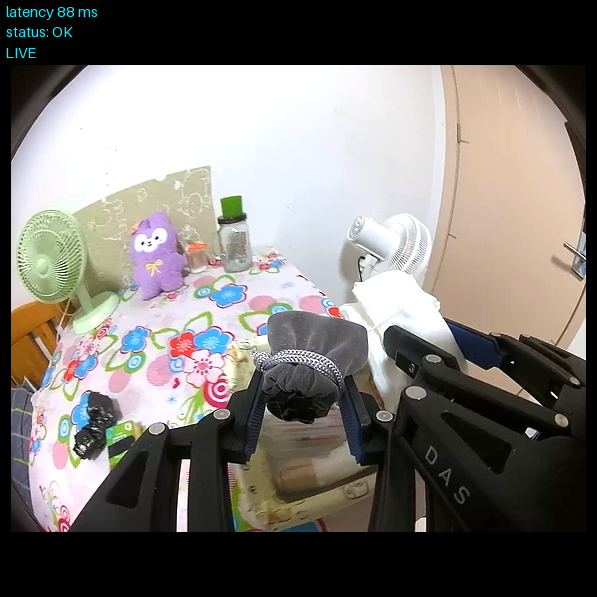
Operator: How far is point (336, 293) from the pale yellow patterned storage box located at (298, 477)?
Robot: Roughly 844 mm.
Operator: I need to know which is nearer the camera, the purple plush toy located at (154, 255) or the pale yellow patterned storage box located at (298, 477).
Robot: The pale yellow patterned storage box.
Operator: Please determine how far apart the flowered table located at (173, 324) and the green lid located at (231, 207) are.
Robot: Roughly 292 mm.
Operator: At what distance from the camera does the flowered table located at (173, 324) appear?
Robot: Roughly 385 mm.
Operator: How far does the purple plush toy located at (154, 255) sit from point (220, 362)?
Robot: Roughly 342 mm.
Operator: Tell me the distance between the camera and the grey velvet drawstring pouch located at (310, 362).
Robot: Roughly 95 mm.
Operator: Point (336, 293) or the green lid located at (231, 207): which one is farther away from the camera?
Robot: Point (336, 293).
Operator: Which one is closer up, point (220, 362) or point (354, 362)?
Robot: Point (354, 362).
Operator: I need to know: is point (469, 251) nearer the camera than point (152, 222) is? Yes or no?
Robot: No.
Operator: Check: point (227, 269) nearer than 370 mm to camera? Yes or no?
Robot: No.
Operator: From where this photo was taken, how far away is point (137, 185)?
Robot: Roughly 396 mm.
